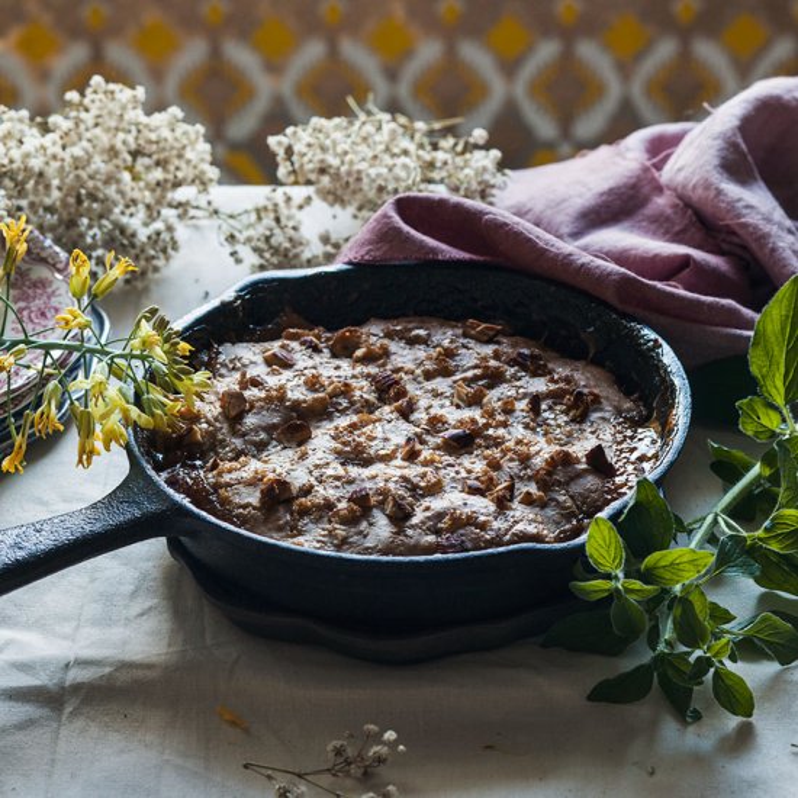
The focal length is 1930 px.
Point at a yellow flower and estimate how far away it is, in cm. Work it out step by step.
Location: (86, 437)
Edges: (83, 408), (87, 467)
Span in pixels = √((87 - 83)² + (467 - 408)²) = 59 px
Real span ≈ 2.5 cm
Distance from the camera = focal length · real span / span in pixels = 1930 · 2.5 / 59 = 81.8 cm
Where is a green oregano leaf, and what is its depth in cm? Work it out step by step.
Location: (586, 634)
Edges: (547, 631), (630, 640)
Span in pixels = √((630 - 547)² + (640 - 631)²) = 83 px
Real span ≈ 3.6 cm
Distance from the camera = focal length · real span / span in pixels = 1930 · 3.6 / 83 = 83.7 cm
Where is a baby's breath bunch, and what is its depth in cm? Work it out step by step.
Location: (356, 179)
Edges: (222, 225), (486, 132)
Span in pixels = √((486 - 222)² + (225 - 132)²) = 280 px
Real span ≈ 17.0 cm
Distance from the camera = focal length · real span / span in pixels = 1930 · 17.0 / 280 = 117.2 cm
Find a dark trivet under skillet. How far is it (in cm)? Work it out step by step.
Location: (364, 637)
Edges: (170, 553), (573, 608)
Span in pixels = √((573 - 170)² + (608 - 553)²) = 407 px
Real span ≈ 18.0 cm
Distance from the camera = focal length · real span / span in pixels = 1930 · 18.0 / 407 = 85.4 cm
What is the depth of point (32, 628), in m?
0.890
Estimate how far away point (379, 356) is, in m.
0.996
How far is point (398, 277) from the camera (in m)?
1.045
